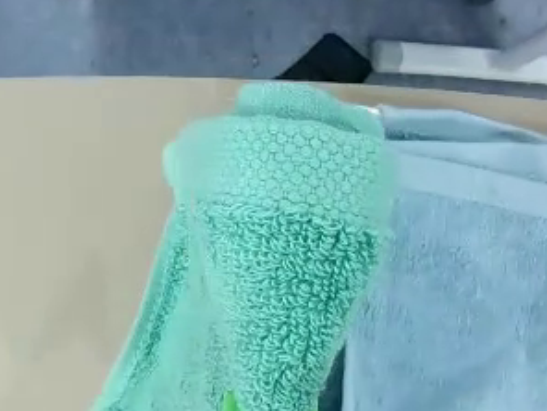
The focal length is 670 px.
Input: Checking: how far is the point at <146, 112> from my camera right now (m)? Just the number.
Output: 0.364
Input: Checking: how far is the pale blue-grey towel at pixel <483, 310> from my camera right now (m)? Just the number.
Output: 0.354
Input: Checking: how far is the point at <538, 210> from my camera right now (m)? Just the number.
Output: 0.351
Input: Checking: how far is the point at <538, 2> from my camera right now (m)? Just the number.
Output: 1.312
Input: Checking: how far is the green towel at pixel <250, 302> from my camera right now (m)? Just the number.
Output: 0.123
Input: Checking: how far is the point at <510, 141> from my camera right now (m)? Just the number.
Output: 0.366
